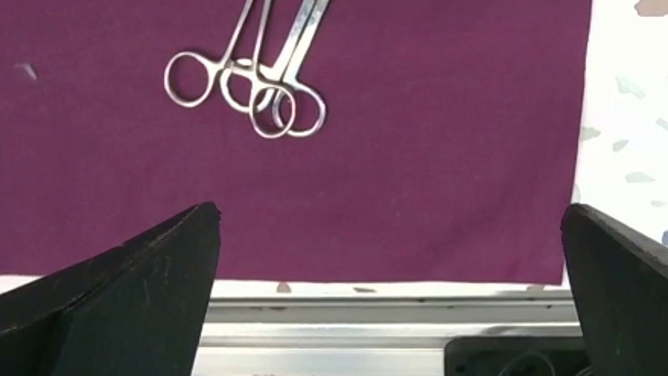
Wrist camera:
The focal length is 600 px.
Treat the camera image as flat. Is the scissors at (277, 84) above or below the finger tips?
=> In the camera image, the scissors at (277, 84) is above the finger tips.
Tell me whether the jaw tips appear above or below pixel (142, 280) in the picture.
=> The jaw tips appear above pixel (142, 280) in the picture.
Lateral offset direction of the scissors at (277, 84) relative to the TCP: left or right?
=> The scissors at (277, 84) lies to the gripper's left.
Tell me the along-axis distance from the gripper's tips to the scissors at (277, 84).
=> To be level with the scissors at (277, 84), the gripper must still advance 13.2 cm.
